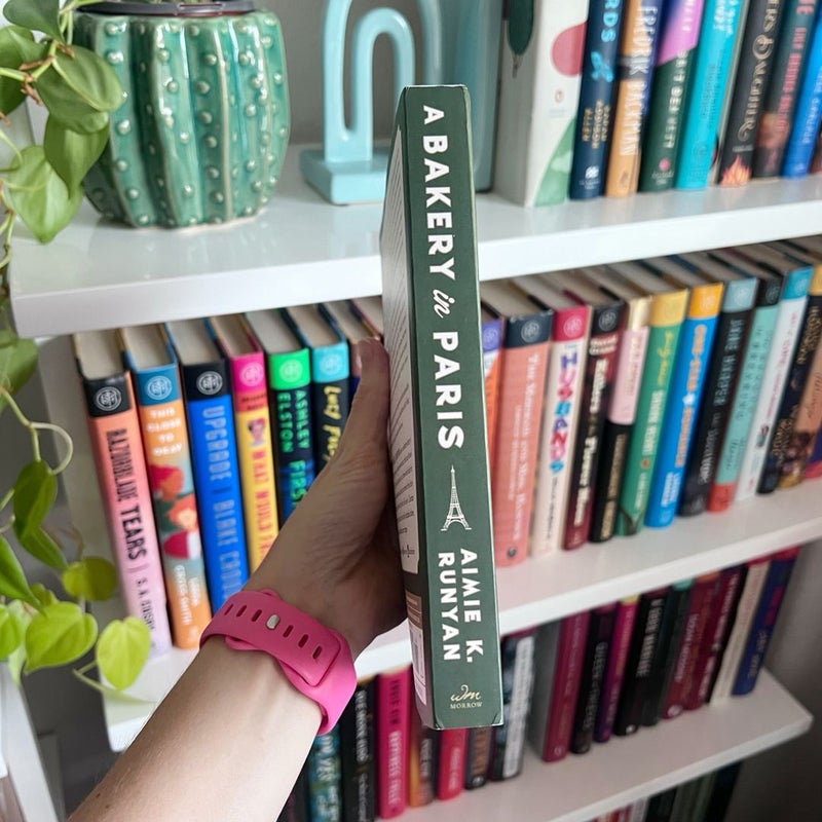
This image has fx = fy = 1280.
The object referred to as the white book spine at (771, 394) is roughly 19.6 cm long.
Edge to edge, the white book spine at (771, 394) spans 2.0 cm.
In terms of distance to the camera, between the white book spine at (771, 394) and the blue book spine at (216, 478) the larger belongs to the white book spine.
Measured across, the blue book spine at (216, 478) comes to 3.4 cm.
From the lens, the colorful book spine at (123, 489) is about 98.8 cm away.
